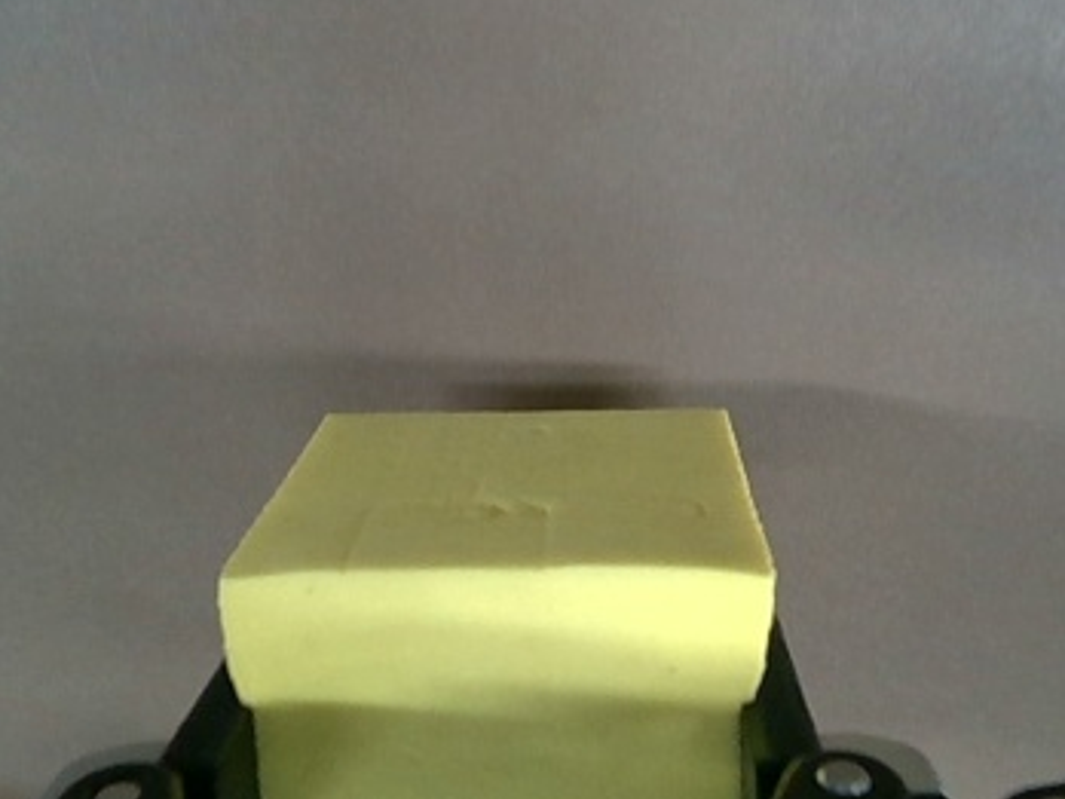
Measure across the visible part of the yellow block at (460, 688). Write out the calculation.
True size ≈ 5.8 cm
Endpoints: (237, 688), (754, 688)
Apparent size = 754 - 237 = 517 px
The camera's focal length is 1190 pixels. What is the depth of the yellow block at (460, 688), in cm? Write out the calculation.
Distance = focal length · true size / apparent size = 1190 · 5.8 / 517 = 13.4 cm
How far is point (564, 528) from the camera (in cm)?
13.9
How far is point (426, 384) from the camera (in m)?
0.214
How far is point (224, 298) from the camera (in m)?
0.213
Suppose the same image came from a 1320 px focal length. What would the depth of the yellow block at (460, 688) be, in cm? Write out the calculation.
Distance = focal length · true size / apparent size = 1320 · 5.8 / 517 = 14.8 cm
